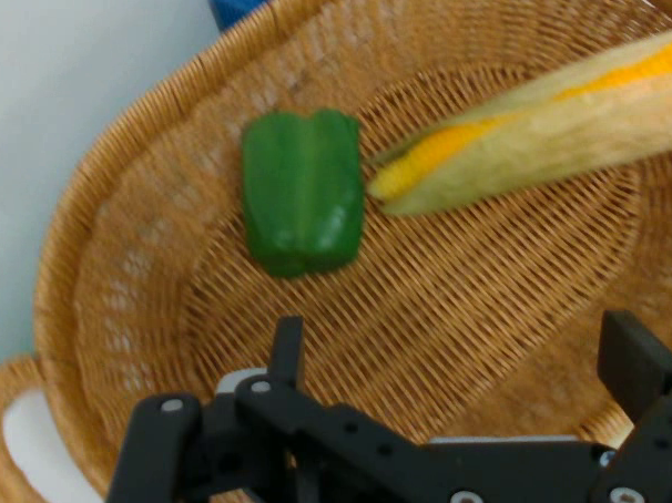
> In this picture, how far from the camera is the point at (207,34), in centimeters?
~63.3 cm
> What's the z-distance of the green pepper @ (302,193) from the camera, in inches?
~12.4 in
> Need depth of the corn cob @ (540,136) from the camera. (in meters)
~0.313 m
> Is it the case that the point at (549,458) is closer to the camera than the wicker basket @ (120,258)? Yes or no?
yes
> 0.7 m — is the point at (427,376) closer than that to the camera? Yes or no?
yes
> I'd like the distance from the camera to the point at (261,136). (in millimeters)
~324 mm
